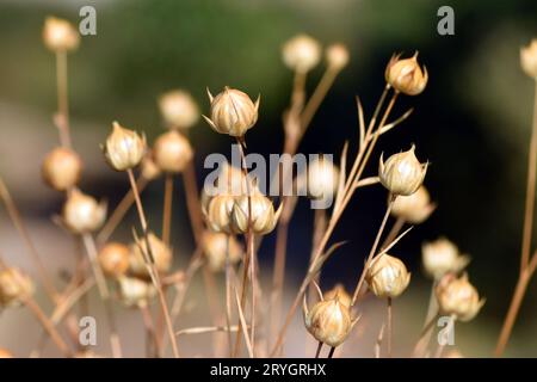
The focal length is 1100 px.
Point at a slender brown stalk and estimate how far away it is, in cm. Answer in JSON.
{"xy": [153, 264], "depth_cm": 16.6}
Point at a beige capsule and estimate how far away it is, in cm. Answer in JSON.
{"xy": [232, 112], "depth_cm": 15.8}
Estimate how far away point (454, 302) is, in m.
0.175
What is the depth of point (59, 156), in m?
0.190
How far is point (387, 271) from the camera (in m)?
0.161
